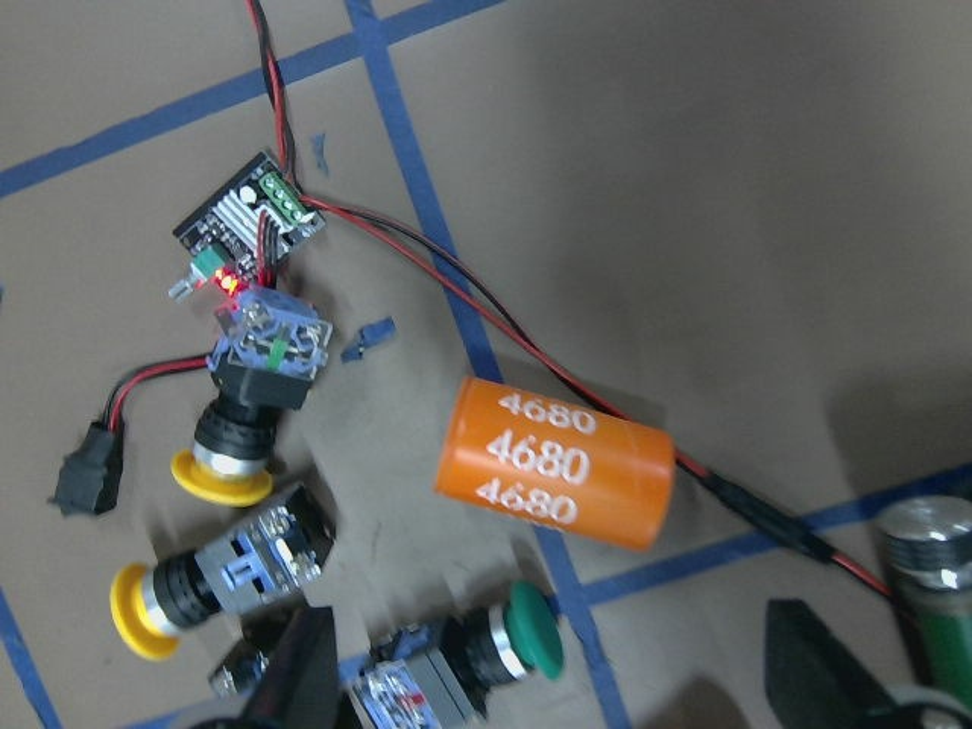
Operator: With a single light equally far from each, which of the black connector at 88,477 or the orange cylinder at 558,463 would shade a bigger patch of the surface behind it?
A. the black connector B. the orange cylinder
Robot: B
Operator: To slide the black connector horizontally in the image until it touches the orange cylinder at 558,463, which way does the black connector move, left or right?
A. left B. right
Robot: B
Operator: Camera's view: is rightward or leftward the way to push the black connector so it ends up touching the orange cylinder at 558,463?
A. leftward B. rightward
Robot: B
Operator: Would placing the orange cylinder at 558,463 require less free space than placing the black connector?
A. no B. yes
Robot: A
